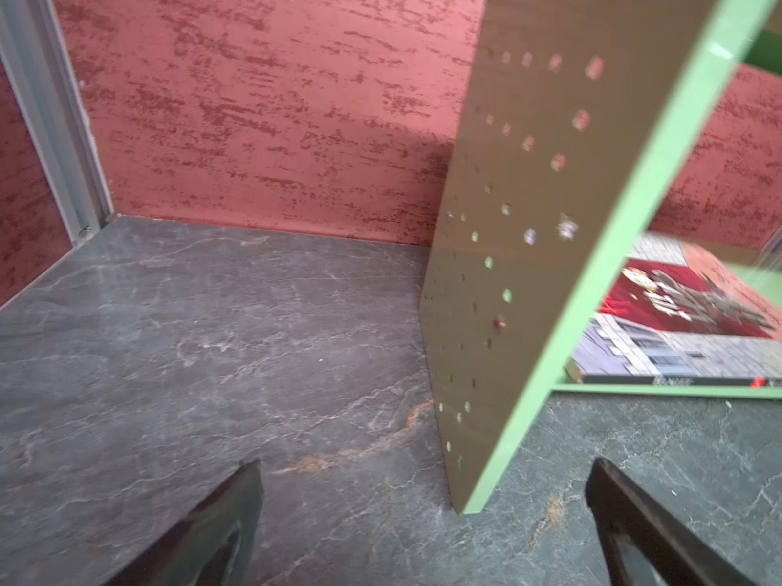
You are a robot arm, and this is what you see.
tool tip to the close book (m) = 0.166
